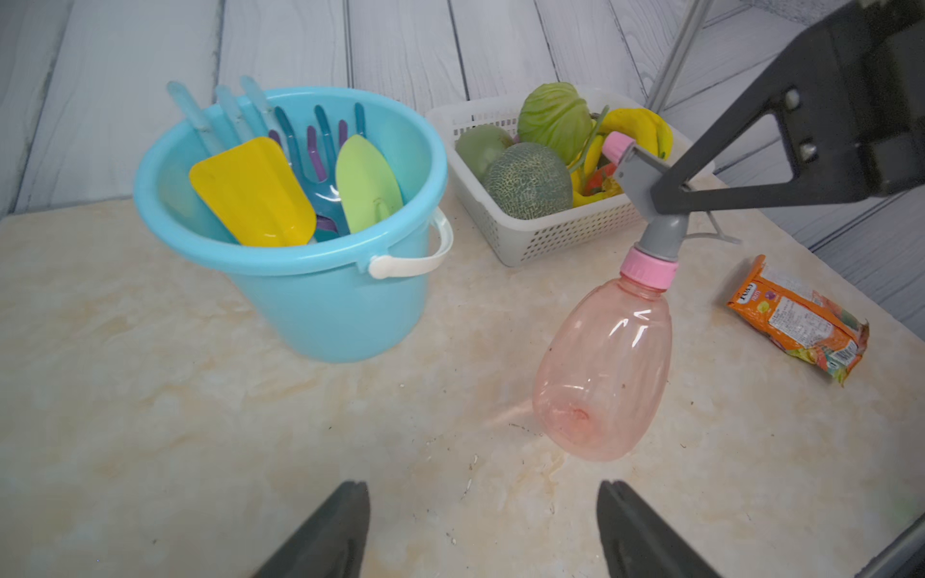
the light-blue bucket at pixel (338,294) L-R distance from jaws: 9.6 centimetres to the left.
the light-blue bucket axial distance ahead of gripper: 15.1 centimetres.
